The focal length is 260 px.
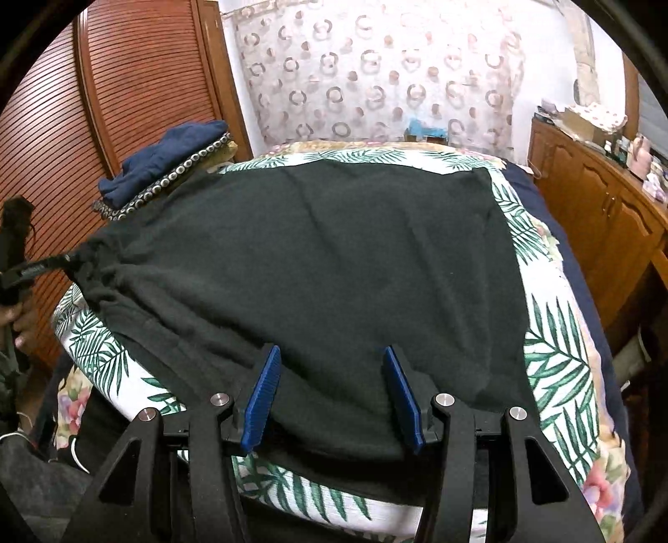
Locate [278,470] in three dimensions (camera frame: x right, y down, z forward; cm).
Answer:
(-2.7, 9.3, 10.6)

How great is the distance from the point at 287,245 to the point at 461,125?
79.36 inches

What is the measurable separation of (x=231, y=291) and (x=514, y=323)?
202 millimetres

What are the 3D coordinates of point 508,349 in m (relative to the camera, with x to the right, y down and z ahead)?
(0.106, 0.038, 0.127)

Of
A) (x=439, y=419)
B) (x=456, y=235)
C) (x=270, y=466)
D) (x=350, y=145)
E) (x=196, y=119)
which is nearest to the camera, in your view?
(x=439, y=419)

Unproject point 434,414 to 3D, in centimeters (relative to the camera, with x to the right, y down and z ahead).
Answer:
(3.3, 4.2, 7.3)

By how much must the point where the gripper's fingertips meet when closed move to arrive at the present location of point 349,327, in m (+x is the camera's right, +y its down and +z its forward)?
(0.009, -0.012, 0.025)

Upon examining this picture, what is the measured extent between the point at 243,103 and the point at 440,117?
162.2 centimetres

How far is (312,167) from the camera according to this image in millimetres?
318

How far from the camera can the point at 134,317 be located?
19.5 centimetres

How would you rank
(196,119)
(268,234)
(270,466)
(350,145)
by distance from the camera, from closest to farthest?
(270,466) → (268,234) → (196,119) → (350,145)

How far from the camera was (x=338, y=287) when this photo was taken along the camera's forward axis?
0.177 metres

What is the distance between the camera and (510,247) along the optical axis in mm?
187

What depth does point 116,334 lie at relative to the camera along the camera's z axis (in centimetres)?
18.9

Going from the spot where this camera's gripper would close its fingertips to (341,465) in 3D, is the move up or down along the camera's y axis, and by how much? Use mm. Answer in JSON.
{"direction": "down", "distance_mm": 49}

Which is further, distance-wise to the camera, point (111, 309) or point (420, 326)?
point (111, 309)

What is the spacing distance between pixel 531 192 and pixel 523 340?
3.533 feet

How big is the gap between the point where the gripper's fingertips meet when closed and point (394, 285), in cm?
6.7

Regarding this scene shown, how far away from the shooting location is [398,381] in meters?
0.095

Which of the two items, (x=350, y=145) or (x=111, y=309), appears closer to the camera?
(x=111, y=309)

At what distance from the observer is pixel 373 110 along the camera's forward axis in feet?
5.543

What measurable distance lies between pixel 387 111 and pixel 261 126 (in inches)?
44.50

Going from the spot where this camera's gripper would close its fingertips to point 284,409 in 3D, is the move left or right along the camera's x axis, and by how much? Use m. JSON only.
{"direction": "left", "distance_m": 0.025}

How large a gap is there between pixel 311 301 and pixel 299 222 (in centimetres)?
9.6

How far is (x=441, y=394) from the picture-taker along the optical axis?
0.255 ft

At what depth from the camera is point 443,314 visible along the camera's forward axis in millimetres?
147

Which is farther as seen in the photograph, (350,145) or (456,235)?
(350,145)
